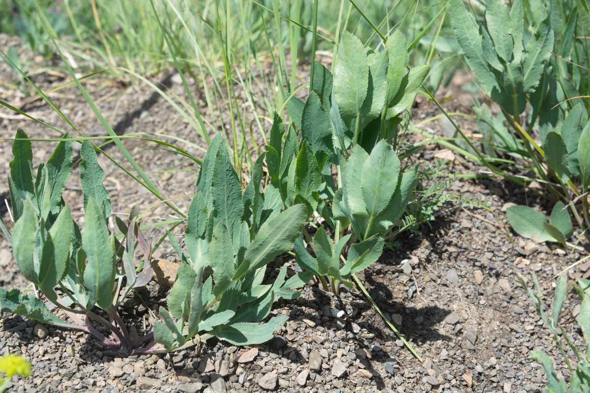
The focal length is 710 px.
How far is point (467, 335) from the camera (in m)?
0.621
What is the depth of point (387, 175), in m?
0.513
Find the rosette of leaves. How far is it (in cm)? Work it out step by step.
Location: (358, 171)
Edge pixels: (324, 288), (365, 47)
Apparent span = sqrt((365 - 324)^2 + (288 - 47)^2) = 244 px
Physical span: about 19.0 cm
Depth = focal length * physical span / apparent span = 710 * 19.0 / 244 = 55.3 cm
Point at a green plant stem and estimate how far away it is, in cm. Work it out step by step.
Location: (384, 318)
Edge pixels: (352, 274), (421, 361)
Apparent span = sqrt((421 - 352)^2 + (361 - 274)^2) = 111 px
Physical span: about 9.1 cm
Depth = focal length * physical span / apparent span = 710 * 9.1 / 111 = 58.2 cm
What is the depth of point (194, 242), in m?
0.554
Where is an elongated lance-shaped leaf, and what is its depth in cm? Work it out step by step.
Location: (97, 256)
Edge pixels: (91, 196), (101, 307)
Apparent span = sqrt((101 - 91)^2 + (307 - 196)^2) = 111 px
Physical span: about 7.5 cm
Depth = focal length * physical span / apparent span = 710 * 7.5 / 111 = 48.0 cm
